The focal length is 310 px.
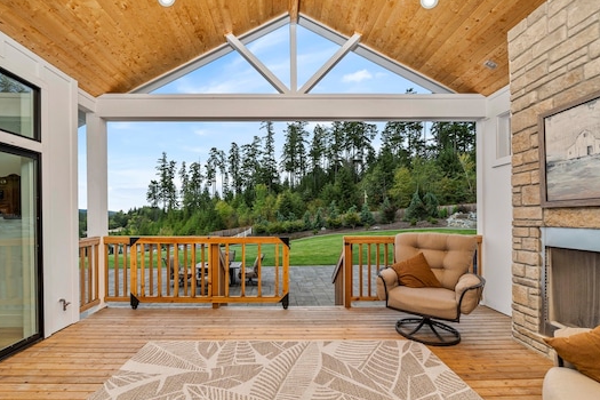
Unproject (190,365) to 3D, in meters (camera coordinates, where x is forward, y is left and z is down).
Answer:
(2.47, 0.91, 1.37)

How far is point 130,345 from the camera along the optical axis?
9.23 feet

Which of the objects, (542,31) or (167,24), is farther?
(167,24)

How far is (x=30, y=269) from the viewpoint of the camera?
9.21 ft

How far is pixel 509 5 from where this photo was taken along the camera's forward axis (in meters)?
3.13

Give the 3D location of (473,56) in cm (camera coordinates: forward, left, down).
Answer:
(386, -197, -163)

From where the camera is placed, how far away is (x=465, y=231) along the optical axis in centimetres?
527

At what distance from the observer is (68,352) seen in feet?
8.57

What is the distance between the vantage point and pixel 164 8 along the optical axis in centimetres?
332

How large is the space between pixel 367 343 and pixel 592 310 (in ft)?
5.60

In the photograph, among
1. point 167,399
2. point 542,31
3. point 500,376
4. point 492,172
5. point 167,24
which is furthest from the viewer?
point 492,172

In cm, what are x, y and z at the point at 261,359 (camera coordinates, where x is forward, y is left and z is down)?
(261, 34, 137)

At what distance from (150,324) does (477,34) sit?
4.76 m

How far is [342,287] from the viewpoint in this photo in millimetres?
4790

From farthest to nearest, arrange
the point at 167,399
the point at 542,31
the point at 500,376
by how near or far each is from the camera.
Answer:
1. the point at 542,31
2. the point at 500,376
3. the point at 167,399

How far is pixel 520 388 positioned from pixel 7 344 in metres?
4.15

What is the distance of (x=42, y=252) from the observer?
290 centimetres

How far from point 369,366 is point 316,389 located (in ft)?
1.89

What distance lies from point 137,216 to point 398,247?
382 cm

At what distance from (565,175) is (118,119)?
4858mm

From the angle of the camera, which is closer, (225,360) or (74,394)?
(74,394)

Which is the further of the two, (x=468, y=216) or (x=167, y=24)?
(x=468, y=216)

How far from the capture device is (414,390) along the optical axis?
7.25 ft
